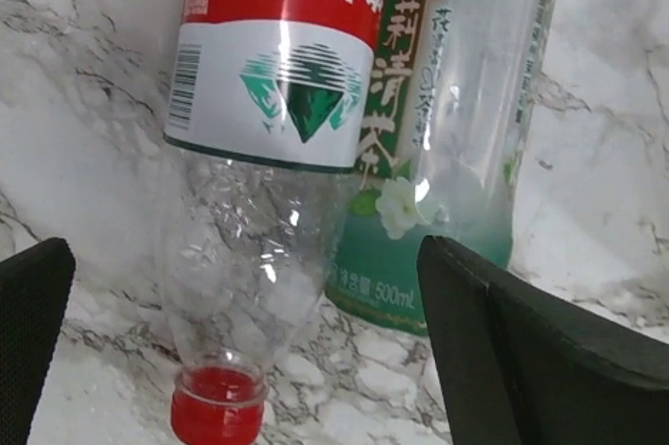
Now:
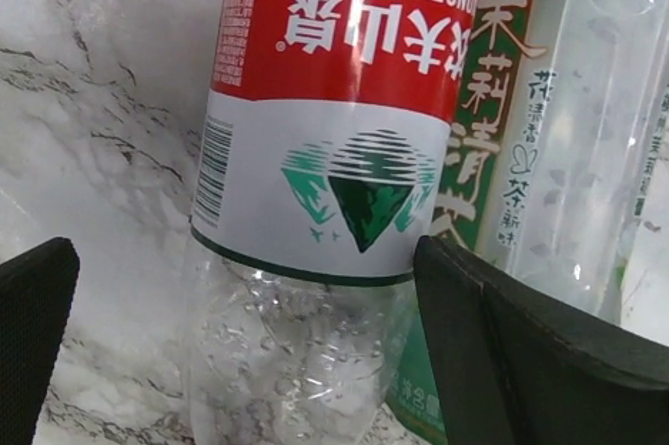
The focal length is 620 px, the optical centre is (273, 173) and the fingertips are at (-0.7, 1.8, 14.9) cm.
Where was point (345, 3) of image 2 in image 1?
out of view
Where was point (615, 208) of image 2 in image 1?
[500, 115]
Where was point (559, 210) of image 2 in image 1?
[459, 118]
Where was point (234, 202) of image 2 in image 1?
[202, 105]
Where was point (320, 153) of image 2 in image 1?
[270, 61]
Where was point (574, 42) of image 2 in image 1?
out of view
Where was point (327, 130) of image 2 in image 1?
[275, 43]
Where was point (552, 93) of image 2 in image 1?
[450, 25]
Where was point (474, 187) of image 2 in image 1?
[393, 106]
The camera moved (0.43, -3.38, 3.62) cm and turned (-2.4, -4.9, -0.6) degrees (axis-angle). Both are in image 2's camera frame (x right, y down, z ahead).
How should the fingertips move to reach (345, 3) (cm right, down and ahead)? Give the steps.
Match in image 1: out of view, so can't triangulate
Depth ≈ 13.0 cm
Right of the camera = (x - centre x) * depth / focal length = (345 - 273) * 13.0 / 620 = 1.5 cm
Down from the camera = (y - centre y) * depth / focal length = (3 - 173) * 13.0 / 620 = -3.6 cm
From the fingertips = (right, down, depth) - fingertips = (1.5, -3.6, 13.0) - (-0.7, 1.8, 14.9) = (2.2, -5.4, -1.9) cm
Is that point where the fingertips would close? no
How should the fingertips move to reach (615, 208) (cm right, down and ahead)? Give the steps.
Match in image 1: (500, 115)
Lens distortion: small
Corrected for the turn = (500, 115) rotated by (2.4, 4.9, 0.6) degrees = (564, 89)
Disparity in y = 89 - 208 = -119 px
Pixels from centre = 89 - 173 = -84 px
Depth = (focal length * move down - pixels from centre * move ahead) / disparity = (620 * (-3.38) - (-84) * 3.62) / (-119) = (-2095.6 - (-304.08)) / (-119) = -1791.52 / (-119) = 15.1 cm
Right of the camera = (x - centre x) * depth / focal length = (615 - 273) * 15.1 / 620 = 8.3 cm
Down from the camera = (y - centre y) * depth / focal length = (208 - 173) * 15.1 / 620 = 0.9 cm
From the fingertips = (right, down, depth) - fingertips = (8.3, 0.9, 15.1) - (-0.7, 1.8, 14.9) = (9.0, -0.9, 0.2) cm
Is that point where the fingertips would close? no
